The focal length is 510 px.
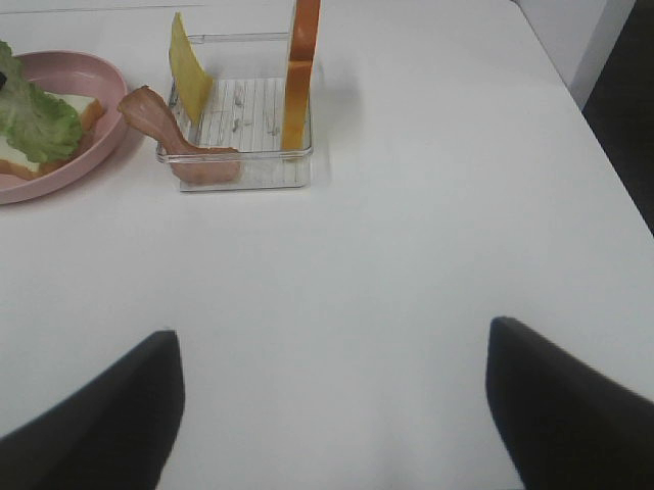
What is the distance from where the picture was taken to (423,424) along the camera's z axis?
0.33 meters

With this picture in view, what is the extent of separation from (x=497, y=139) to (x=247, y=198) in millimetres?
250

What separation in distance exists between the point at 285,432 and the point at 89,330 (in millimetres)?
164

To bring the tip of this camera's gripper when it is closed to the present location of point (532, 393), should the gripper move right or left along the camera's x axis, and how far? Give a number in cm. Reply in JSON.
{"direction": "right", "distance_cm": 3.9}

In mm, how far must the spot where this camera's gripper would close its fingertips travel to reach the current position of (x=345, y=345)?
253

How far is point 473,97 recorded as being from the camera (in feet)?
1.79

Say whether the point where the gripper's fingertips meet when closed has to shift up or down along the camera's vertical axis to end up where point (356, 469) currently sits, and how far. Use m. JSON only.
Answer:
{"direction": "down", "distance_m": 0.118}

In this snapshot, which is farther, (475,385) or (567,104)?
(567,104)

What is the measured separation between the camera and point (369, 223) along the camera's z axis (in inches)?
17.30

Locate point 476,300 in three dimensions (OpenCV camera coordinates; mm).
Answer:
(114, 57, 391)

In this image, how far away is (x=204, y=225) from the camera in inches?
17.27

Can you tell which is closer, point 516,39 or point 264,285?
point 264,285

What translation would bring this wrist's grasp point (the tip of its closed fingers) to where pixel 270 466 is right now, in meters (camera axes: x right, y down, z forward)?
(-0.036, 0.117, 0.198)

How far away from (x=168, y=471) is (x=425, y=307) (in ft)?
0.68

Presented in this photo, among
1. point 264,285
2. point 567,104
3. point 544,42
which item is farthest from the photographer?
point 544,42

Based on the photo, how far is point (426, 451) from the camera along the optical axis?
12.71 inches

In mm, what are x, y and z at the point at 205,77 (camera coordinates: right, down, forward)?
(-131, -161, 553)

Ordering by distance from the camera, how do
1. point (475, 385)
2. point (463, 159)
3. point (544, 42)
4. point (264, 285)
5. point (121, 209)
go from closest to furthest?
point (475, 385) < point (264, 285) < point (121, 209) < point (463, 159) < point (544, 42)

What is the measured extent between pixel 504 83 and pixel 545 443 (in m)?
0.53

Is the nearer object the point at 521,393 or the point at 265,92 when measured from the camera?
the point at 521,393

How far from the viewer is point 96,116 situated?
51.3 cm

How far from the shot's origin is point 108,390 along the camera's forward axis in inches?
3.50

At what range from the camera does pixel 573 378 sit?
8.9cm

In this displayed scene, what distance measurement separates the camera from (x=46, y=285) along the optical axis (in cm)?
40.1

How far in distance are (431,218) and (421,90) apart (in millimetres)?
180

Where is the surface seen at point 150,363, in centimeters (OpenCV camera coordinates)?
(-3.4, 2.7, 10.0)

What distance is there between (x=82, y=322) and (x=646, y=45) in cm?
196.1
